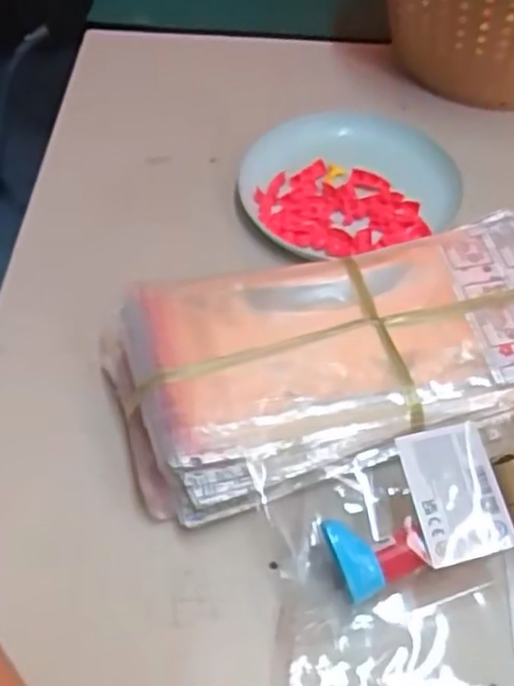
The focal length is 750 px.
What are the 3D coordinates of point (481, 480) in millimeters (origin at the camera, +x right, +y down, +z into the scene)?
(104, 64, 339)

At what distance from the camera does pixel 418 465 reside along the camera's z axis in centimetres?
34.0

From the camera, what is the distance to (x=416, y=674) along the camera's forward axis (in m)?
0.32

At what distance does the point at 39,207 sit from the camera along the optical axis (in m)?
0.49

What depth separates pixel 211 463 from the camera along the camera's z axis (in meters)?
0.35

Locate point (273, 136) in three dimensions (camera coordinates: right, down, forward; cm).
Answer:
(1.2, -14.8, 53.1)

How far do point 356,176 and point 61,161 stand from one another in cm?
20.0

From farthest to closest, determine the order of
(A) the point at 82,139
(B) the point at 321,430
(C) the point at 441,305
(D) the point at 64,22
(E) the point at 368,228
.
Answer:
(D) the point at 64,22 > (A) the point at 82,139 > (E) the point at 368,228 > (C) the point at 441,305 > (B) the point at 321,430

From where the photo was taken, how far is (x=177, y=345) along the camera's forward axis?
0.39m

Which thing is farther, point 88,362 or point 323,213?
point 323,213

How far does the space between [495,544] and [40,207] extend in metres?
0.34

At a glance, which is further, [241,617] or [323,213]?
[323,213]

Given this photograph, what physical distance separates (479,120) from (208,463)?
365 mm

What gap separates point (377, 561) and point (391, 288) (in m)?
0.15

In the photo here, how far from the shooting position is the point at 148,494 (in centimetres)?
36.5

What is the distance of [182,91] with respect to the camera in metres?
0.57

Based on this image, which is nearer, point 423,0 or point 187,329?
point 187,329

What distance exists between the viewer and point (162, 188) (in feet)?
1.74

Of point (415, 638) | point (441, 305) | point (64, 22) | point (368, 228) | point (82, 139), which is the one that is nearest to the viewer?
point (415, 638)

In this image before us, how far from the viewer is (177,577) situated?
357mm

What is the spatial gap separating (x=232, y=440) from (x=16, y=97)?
1.31 m

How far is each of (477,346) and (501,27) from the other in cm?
25.2

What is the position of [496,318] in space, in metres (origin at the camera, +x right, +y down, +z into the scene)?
(0.130, -0.013, 0.394)
